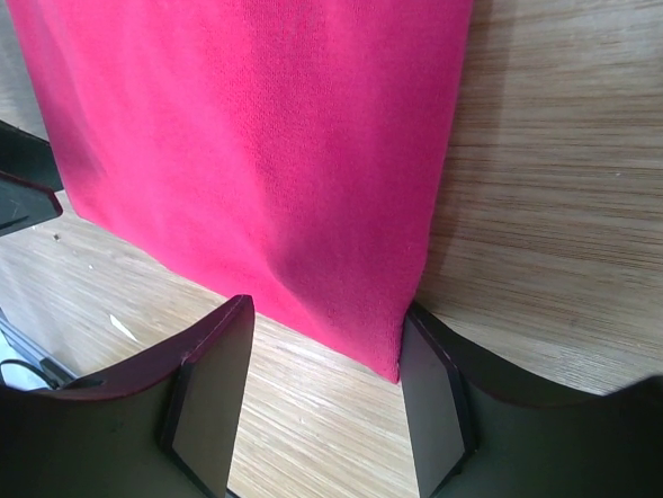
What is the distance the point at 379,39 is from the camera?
0.099m

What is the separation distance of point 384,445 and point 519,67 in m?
0.163

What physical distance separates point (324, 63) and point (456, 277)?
2.79 inches

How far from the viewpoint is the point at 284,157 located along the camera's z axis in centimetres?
12.8

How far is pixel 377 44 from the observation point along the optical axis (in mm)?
99

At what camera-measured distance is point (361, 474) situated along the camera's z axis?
220mm

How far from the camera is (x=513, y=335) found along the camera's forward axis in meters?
0.129

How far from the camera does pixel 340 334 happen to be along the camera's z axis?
151 mm

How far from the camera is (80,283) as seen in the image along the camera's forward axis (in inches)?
14.21

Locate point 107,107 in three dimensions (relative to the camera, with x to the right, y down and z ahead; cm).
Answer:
(-9.2, -5.8, 18.1)

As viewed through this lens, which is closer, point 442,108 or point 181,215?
point 442,108

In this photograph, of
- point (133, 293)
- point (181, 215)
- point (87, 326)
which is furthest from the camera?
point (87, 326)

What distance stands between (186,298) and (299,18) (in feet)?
0.604

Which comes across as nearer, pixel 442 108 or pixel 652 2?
pixel 652 2

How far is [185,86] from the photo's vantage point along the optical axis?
14.2 cm

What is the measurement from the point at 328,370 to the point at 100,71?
154 mm

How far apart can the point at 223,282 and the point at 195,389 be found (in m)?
0.098

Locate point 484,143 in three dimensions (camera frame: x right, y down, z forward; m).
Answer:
(0.038, -0.026, 0.110)

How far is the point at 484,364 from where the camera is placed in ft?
0.294

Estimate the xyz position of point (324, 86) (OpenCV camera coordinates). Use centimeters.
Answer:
(-0.2, -4.1, 11.1)

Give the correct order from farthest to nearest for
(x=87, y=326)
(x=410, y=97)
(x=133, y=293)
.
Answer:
1. (x=87, y=326)
2. (x=133, y=293)
3. (x=410, y=97)

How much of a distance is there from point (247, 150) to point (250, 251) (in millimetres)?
41

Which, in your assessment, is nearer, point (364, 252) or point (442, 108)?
point (442, 108)
